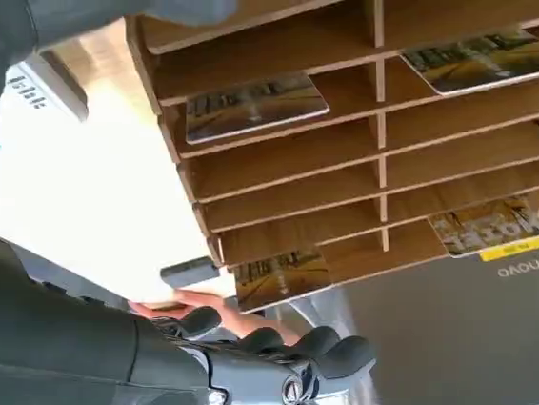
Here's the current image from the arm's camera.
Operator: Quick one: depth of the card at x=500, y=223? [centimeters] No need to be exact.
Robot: About 23 cm.
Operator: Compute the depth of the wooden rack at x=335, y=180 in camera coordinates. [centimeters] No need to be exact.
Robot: It's 23 cm away.
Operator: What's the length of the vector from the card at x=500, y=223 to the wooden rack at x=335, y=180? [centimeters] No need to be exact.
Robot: Around 9 cm, point to point.
